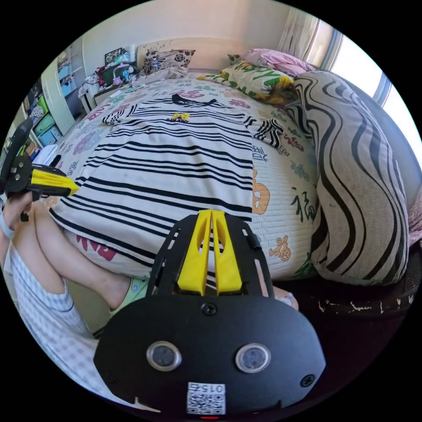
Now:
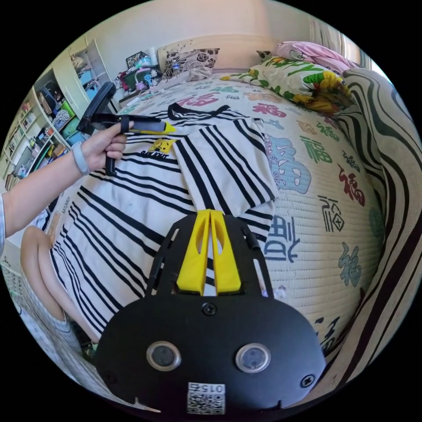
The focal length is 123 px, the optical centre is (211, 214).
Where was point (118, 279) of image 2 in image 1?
[175, 176]
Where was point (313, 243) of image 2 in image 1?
[274, 157]
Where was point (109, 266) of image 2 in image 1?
[162, 172]
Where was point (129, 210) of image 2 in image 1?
[173, 142]
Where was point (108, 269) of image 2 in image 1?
[161, 175]
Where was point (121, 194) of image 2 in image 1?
[161, 137]
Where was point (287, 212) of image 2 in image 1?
[258, 145]
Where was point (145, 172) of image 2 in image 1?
[177, 127]
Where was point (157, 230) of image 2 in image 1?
[201, 147]
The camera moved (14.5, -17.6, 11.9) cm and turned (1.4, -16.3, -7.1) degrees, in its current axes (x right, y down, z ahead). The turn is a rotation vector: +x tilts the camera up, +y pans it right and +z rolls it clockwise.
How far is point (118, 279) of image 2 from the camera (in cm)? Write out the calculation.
In image 1: (175, 176)
Lens distortion: too large to triangulate
Estimated depth: about 13.9 cm
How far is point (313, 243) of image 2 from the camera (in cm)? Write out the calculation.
In image 1: (274, 157)
Lens distortion: too large to triangulate
Estimated depth: about 13.8 cm
